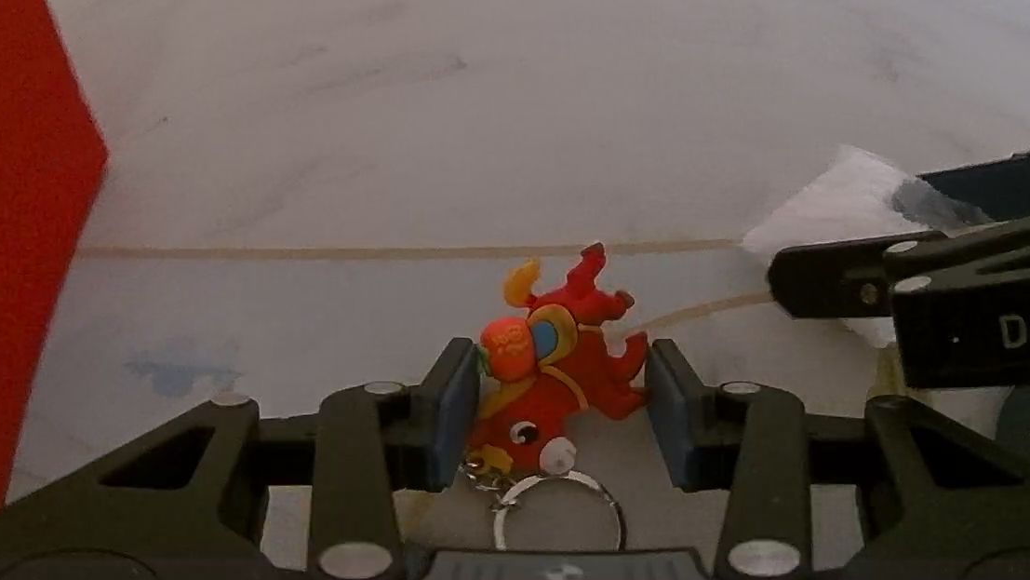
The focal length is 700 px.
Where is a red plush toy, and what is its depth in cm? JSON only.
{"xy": [550, 359], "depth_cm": 14.1}
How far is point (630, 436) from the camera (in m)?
0.158
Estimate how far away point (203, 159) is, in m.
0.212
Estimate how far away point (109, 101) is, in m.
0.229
